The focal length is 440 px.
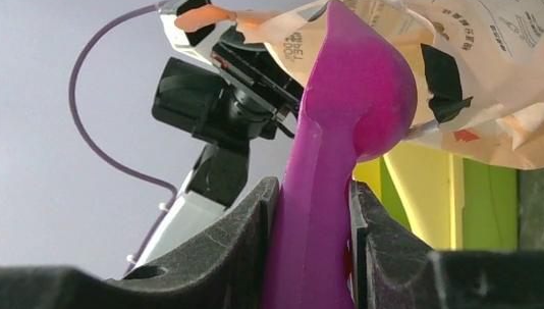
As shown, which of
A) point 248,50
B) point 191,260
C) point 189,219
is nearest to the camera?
point 191,260

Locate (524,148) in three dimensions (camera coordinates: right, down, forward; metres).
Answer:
(0.148, -0.003, 0.242)

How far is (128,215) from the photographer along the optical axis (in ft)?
3.198

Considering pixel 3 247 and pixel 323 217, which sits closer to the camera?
pixel 323 217

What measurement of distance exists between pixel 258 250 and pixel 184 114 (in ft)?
1.372

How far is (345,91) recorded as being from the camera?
0.531ft

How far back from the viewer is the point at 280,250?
0.381 feet

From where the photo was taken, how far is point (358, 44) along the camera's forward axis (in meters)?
0.171

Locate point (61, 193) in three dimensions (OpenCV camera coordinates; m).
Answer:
(-0.424, 0.077, 0.976)

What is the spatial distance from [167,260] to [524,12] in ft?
0.713

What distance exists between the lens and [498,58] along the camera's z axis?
203 mm

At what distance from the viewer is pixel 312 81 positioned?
166 millimetres

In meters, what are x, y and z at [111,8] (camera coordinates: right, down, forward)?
(-0.325, -0.300, 0.944)

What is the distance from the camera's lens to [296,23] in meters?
0.263

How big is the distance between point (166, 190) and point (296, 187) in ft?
2.873

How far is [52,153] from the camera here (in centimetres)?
97.0

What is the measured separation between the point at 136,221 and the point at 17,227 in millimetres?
234

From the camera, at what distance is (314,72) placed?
167 mm

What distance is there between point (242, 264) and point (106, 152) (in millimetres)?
946

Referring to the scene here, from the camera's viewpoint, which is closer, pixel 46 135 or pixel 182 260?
pixel 182 260

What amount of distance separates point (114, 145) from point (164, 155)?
4.07 inches

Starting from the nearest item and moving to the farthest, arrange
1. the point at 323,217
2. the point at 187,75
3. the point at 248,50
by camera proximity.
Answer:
the point at 323,217
the point at 248,50
the point at 187,75

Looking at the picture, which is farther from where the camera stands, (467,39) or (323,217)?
(467,39)
